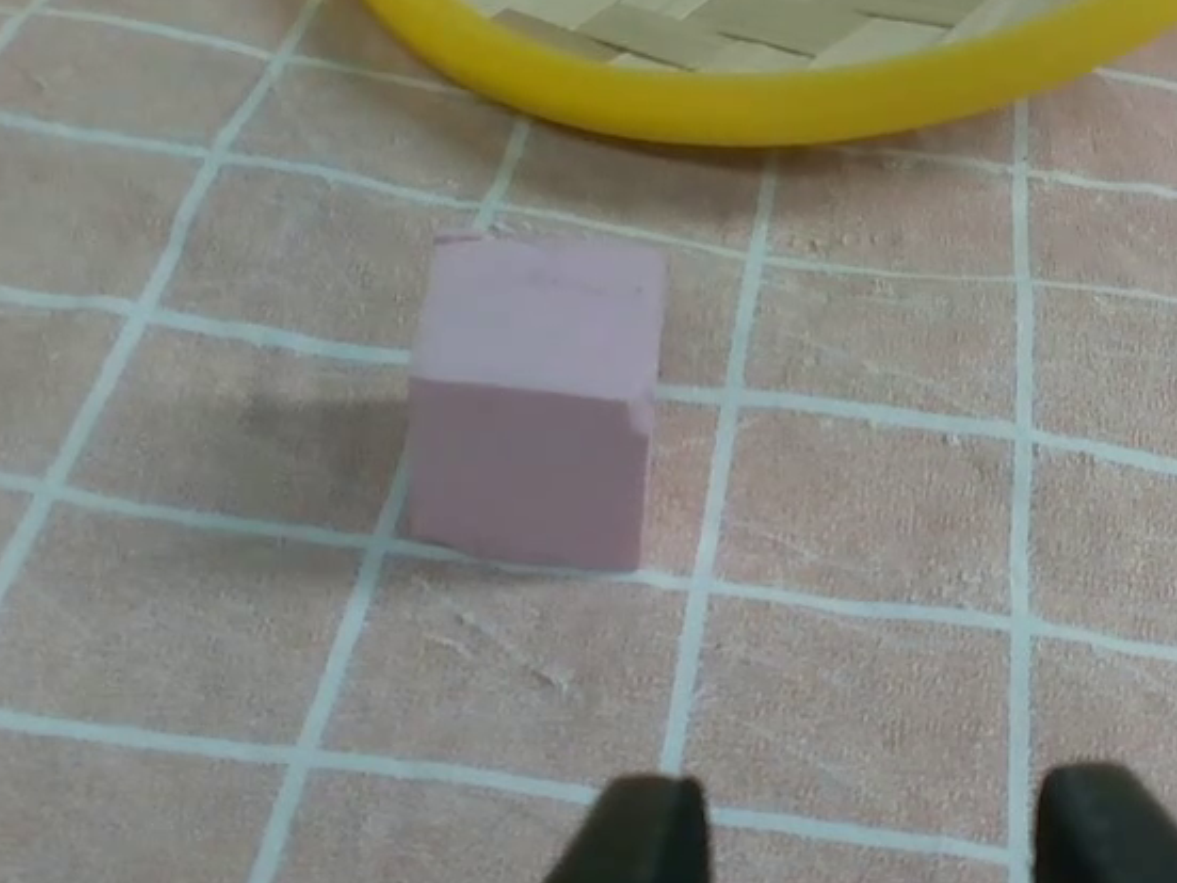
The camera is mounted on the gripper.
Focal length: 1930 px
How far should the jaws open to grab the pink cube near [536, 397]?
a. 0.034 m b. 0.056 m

a. 0.034 m

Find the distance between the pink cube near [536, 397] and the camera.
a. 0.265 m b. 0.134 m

a. 0.265 m

